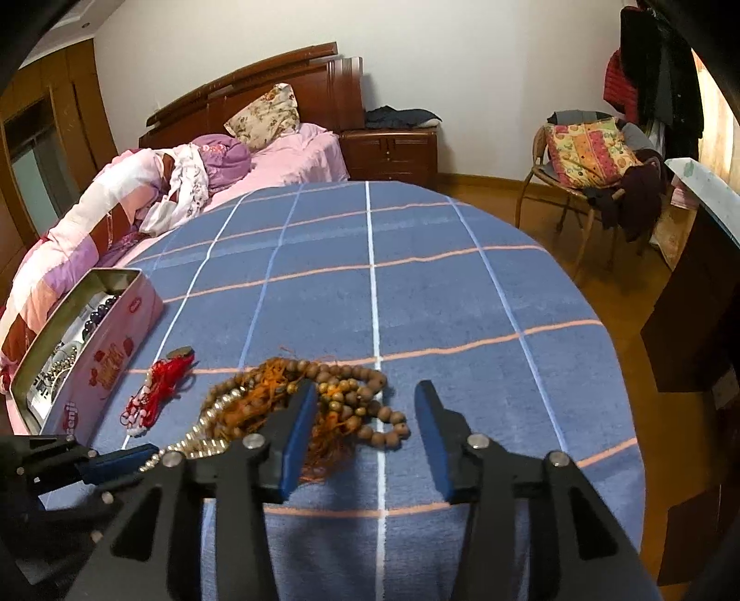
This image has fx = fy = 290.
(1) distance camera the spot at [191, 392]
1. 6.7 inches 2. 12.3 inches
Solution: 1
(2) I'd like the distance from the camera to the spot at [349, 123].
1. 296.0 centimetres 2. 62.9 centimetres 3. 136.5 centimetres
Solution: 3
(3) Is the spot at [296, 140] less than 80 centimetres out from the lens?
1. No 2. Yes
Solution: 1
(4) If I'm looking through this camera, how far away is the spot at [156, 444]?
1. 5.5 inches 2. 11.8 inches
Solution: 1
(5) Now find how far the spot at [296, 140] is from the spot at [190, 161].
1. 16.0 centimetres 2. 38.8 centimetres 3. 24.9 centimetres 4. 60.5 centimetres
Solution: 4
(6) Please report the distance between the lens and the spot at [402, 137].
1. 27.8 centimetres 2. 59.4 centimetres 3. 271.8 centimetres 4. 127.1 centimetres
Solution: 4
